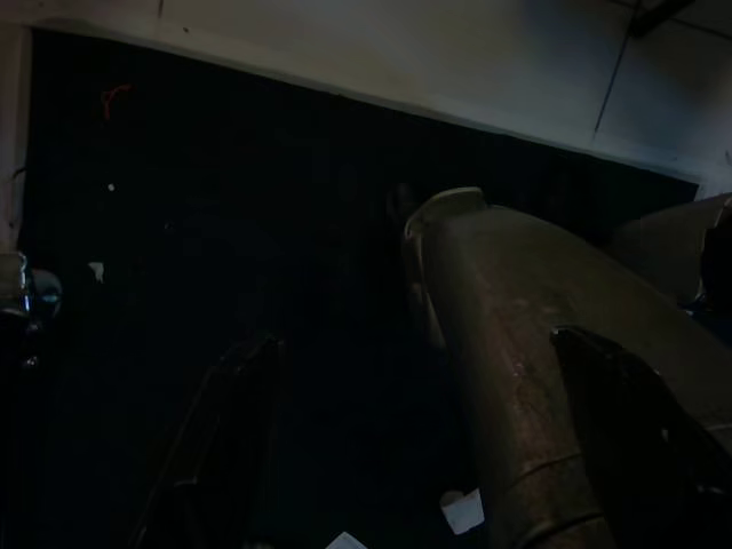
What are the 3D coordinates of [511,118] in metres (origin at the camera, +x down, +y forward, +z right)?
(-0.210, 0.628, 0.193)

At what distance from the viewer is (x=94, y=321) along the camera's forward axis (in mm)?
583

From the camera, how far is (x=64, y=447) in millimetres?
604

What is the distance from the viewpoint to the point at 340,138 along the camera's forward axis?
23.66 inches

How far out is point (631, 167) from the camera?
668 mm

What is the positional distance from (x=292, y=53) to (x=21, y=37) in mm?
296

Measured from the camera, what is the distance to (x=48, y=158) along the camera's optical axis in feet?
1.765

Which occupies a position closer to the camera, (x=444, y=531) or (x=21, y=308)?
(x=21, y=308)

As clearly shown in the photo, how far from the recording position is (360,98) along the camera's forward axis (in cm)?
59.5

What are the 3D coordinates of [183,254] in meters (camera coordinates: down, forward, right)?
(-0.025, 0.594, -0.237)

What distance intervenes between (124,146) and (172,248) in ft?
0.433

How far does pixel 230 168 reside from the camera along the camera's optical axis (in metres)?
0.586

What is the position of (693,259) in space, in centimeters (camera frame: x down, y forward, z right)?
(-1.0, 33.0, 23.2)

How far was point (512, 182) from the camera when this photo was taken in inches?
25.37

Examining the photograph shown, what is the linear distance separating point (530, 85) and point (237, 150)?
396 mm

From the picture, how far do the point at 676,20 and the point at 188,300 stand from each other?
760 millimetres

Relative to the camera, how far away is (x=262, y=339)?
10.3 cm

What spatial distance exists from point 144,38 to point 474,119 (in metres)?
0.415

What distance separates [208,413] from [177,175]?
1.836 ft
